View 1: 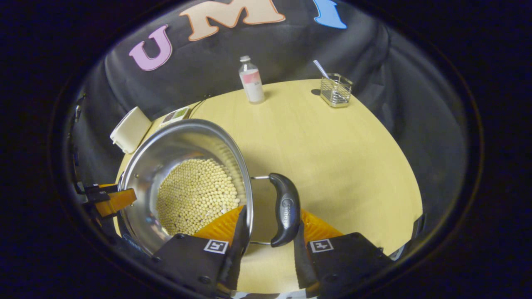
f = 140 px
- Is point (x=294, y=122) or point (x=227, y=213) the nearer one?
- point (x=227, y=213)
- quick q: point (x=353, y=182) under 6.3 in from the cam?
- no
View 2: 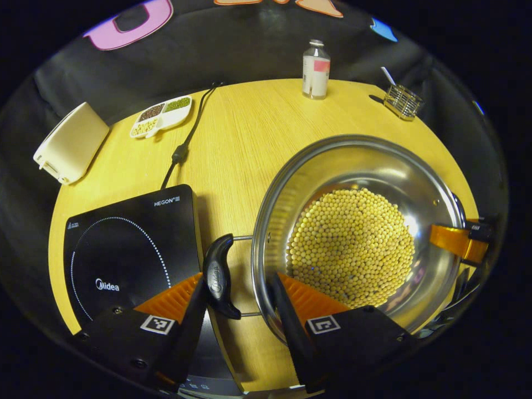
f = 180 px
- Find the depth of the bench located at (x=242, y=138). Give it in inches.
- approximately 10.5 in
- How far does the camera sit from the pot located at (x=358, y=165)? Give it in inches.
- approximately 7.1 in
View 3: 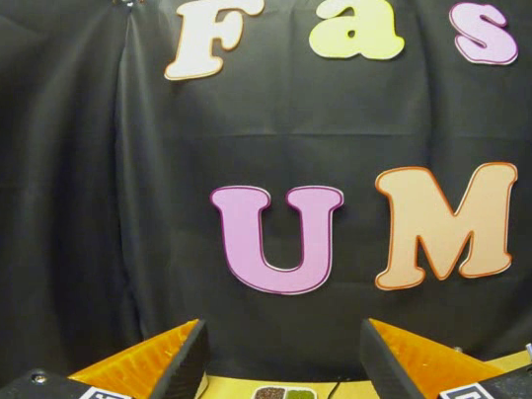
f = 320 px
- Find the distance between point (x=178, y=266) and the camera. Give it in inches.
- approximately 27.2 in
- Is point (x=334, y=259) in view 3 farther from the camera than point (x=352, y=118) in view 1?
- yes
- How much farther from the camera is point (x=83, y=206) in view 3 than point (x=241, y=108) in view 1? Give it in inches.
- 7.0 in
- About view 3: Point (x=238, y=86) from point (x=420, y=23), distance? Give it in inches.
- approximately 18.2 in
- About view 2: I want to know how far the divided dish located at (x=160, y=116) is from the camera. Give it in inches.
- approximately 11.8 in
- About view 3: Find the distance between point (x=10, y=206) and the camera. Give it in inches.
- approximately 16.4 in
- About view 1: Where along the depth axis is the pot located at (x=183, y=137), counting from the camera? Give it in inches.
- approximately 7.5 in
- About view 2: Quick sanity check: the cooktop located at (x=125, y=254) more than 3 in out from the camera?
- yes
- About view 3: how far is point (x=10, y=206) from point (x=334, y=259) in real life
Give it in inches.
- approximately 24.8 in
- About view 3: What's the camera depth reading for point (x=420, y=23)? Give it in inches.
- approximately 22.0 in
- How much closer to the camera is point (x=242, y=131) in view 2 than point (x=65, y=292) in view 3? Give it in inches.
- 9.6 in
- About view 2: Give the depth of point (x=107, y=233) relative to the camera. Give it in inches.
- approximately 5.6 in
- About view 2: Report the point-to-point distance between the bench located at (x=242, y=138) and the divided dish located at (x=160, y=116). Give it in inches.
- approximately 8.5 in
